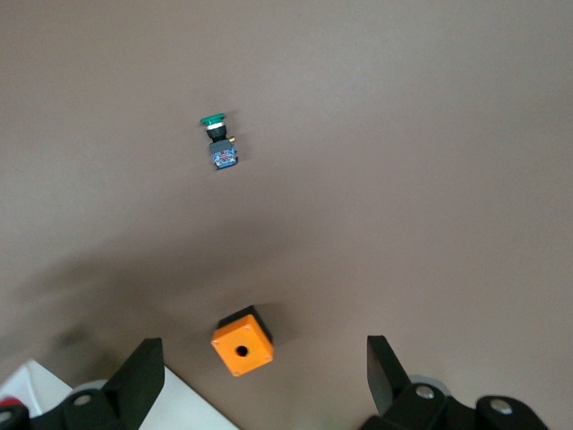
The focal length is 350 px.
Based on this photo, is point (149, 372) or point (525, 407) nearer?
point (525, 407)

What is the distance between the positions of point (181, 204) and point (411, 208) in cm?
37.5

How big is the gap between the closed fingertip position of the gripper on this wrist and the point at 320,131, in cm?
42.1

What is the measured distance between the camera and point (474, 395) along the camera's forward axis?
2.169 feet

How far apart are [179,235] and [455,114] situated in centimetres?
47.8

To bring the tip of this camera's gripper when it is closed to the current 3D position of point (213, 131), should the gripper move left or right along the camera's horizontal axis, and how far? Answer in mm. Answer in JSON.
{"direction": "left", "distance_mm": 100}

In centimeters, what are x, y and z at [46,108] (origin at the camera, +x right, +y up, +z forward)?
(-36.9, 16.4, 52.2)

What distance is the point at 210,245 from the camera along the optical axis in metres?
0.581

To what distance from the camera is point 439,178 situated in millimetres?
554

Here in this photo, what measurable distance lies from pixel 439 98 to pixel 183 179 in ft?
1.358

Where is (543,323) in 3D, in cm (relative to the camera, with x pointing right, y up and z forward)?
(46.1, -19.5, 62.2)

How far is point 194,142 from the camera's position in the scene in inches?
21.17

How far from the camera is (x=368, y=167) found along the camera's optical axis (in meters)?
0.549

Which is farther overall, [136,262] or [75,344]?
[75,344]

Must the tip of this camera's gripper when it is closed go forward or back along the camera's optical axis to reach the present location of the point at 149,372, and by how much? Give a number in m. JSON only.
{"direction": "back", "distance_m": 0.028}

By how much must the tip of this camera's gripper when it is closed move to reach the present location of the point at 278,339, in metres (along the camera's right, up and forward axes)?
(-0.007, -0.165, 0.465)

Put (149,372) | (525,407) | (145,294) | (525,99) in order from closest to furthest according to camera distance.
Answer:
(525,407) < (149,372) < (525,99) < (145,294)

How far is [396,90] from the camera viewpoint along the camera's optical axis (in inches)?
20.42

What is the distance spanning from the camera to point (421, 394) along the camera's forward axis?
0.337 ft

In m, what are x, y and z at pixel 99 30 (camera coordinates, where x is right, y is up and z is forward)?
(-0.272, 0.269, 0.494)

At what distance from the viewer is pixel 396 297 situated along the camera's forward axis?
60.8 centimetres

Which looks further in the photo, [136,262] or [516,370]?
[516,370]

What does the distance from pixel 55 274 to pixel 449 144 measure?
27.19 inches

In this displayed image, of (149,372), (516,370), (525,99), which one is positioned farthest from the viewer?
(516,370)

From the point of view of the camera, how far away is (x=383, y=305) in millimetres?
613

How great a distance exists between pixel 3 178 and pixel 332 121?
1.740 feet

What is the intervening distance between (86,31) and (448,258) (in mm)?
666
